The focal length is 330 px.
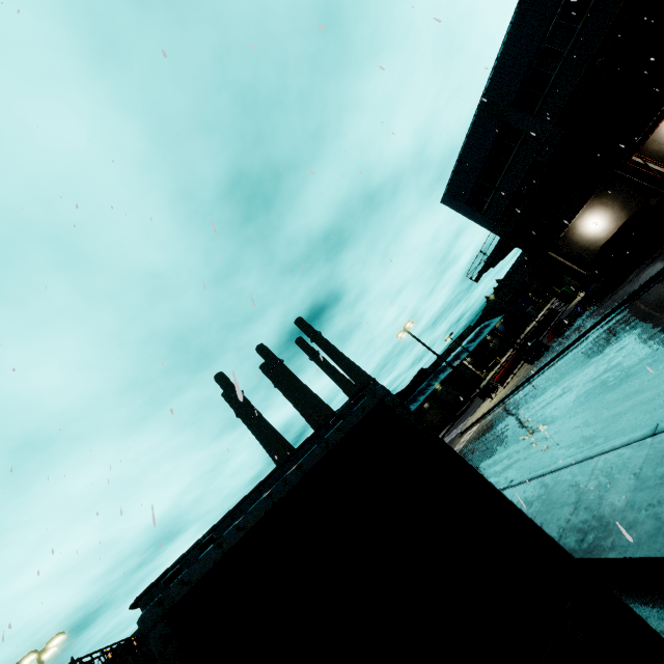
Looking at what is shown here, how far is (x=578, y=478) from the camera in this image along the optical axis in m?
6.84

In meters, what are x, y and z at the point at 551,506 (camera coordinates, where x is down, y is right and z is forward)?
(3.64, 4.57, 6.91)

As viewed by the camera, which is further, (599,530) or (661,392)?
(661,392)

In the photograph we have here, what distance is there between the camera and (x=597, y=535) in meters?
5.11

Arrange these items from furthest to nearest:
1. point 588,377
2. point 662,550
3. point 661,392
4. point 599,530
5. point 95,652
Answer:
1. point 95,652
2. point 588,377
3. point 661,392
4. point 599,530
5. point 662,550

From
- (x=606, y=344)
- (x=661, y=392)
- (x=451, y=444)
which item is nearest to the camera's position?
(x=661, y=392)

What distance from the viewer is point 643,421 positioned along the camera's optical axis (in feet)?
22.8

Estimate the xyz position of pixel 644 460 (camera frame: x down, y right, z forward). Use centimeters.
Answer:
(212, 517, 549)

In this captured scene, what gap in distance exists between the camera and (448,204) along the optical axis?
31438mm

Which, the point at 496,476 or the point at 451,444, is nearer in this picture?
the point at 496,476

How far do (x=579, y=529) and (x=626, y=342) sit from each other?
9.05 m

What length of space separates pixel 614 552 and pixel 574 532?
45.5 inches

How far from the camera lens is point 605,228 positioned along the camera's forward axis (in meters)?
23.9

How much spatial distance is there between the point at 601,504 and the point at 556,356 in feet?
53.6

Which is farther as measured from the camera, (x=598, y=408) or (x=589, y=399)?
(x=589, y=399)

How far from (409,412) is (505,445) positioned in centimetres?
1433

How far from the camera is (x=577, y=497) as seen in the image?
636cm

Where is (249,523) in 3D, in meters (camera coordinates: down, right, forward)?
(1.52, -0.66, 2.64)

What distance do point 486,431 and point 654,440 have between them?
17.6m

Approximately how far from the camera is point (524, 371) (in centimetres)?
2522

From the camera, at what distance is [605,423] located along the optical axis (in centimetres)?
834

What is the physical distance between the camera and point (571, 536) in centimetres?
562

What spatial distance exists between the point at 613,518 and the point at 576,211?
25114 mm
